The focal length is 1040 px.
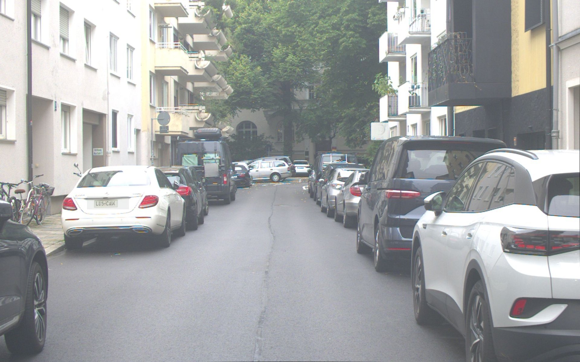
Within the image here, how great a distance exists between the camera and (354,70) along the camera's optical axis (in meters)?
56.5

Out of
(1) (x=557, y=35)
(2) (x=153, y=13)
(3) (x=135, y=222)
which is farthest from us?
(2) (x=153, y=13)

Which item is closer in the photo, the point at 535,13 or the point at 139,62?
the point at 535,13

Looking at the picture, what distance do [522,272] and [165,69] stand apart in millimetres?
41148

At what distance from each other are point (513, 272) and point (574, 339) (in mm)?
528

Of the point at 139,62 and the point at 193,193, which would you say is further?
the point at 139,62

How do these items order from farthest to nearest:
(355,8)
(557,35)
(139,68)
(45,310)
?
1. (355,8)
2. (139,68)
3. (557,35)
4. (45,310)

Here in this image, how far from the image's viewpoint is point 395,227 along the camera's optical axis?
1381 cm

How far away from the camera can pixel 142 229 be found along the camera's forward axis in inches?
691

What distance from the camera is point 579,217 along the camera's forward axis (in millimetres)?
6050

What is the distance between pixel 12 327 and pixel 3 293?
1.53ft

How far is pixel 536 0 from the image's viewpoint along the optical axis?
22772 mm

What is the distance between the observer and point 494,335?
6660mm

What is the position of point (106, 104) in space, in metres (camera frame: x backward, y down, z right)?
(-34.05, -2.39, -5.98)

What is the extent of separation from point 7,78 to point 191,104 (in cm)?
3230

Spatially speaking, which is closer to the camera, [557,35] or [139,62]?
[557,35]

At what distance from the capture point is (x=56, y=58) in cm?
2755

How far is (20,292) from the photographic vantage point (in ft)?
23.9

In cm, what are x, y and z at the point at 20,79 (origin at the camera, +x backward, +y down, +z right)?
(-2412, -226, -622)

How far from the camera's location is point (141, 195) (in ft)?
57.9

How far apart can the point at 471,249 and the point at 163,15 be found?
135 ft

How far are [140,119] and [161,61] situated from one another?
4.79 meters

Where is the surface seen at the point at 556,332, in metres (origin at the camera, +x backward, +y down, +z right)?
(-6.04, 0.90, 1.56)
